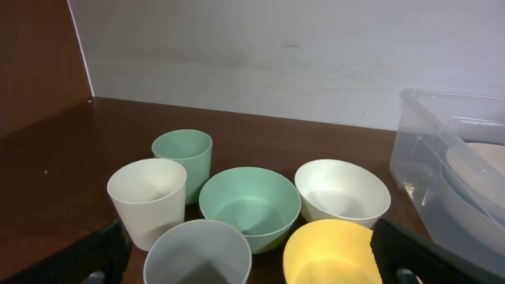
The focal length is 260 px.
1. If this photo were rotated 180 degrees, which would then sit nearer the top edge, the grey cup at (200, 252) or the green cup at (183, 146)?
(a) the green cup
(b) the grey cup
(b) the grey cup
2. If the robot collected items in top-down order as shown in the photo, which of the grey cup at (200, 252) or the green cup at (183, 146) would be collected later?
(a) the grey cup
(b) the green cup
(a) the grey cup
